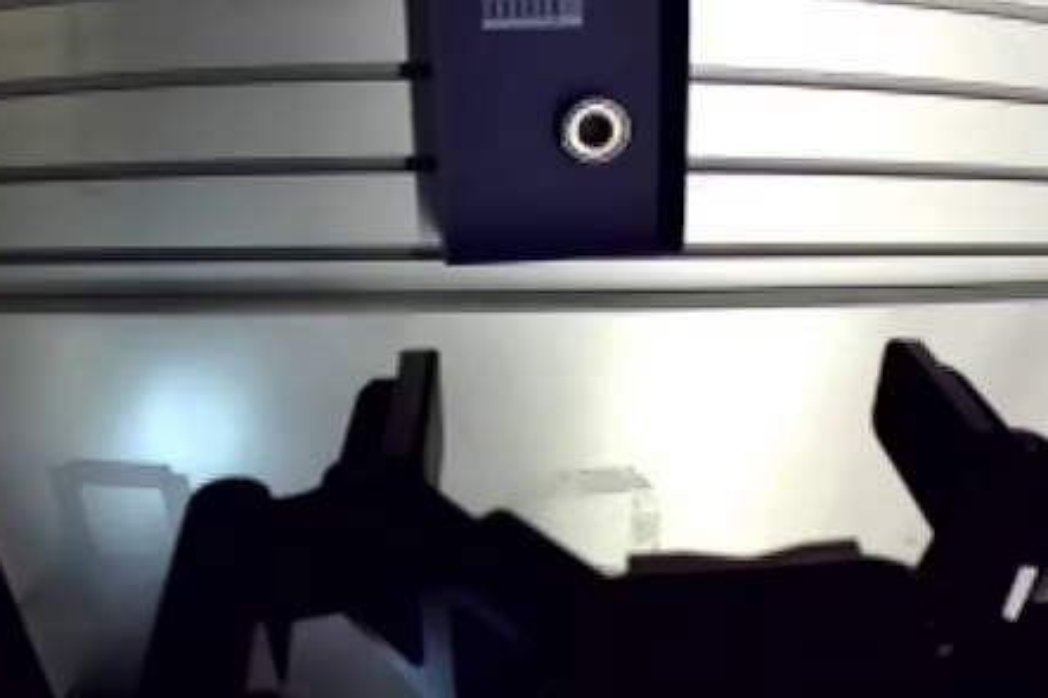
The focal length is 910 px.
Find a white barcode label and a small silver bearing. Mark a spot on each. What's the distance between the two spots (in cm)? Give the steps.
White barcode label: at (533, 1), depth ~ 43.9 cm
Small silver bearing: at (594, 128), depth ~ 46.4 cm
Difference across the image ~ 6.9 cm
Depth difference = 46.4 - 43.9 = 2.5 cm
Distance = sqrt(difference across the image**2 + depth difference**2) = sqrt(6.9**2 + 2.5**2) = 7.3 cm
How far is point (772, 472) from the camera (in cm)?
55.4
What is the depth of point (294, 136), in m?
0.47
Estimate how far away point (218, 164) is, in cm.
47.2
